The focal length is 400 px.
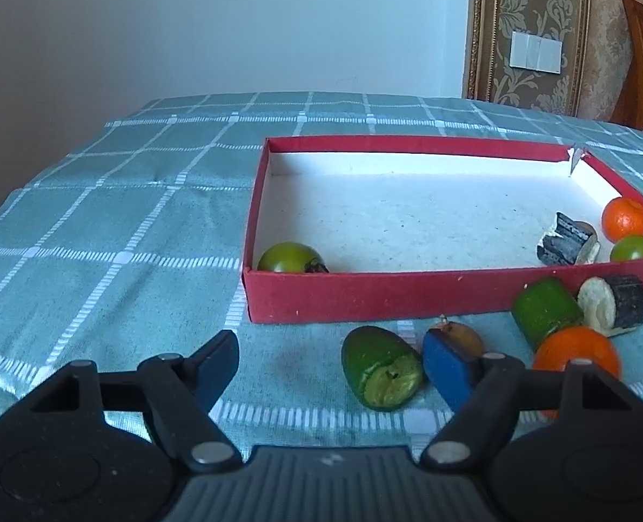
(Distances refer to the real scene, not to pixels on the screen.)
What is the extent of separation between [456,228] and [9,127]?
954 millimetres

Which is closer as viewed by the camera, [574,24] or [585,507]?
[585,507]

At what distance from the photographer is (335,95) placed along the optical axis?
62.4cm

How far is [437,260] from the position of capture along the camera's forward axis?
24.3 cm

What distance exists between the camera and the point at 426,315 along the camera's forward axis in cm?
20.1

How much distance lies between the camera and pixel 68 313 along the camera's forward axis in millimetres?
200

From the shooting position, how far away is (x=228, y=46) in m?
0.730

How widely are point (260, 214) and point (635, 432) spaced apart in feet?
0.816

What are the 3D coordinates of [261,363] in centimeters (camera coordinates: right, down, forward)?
(-2.8, 4.8, 18.2)

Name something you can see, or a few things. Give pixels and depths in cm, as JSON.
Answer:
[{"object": "bench", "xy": [73, 232], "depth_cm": 27.3}]

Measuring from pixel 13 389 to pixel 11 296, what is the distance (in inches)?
3.36

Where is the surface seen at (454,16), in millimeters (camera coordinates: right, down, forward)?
(299, -549, 751)

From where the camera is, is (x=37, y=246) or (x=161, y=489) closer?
(x=161, y=489)

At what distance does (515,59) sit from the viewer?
78.8 centimetres

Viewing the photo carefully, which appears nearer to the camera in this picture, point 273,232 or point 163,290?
point 163,290

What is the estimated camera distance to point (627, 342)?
17.9cm

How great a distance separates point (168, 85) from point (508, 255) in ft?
2.499

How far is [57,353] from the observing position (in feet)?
0.572
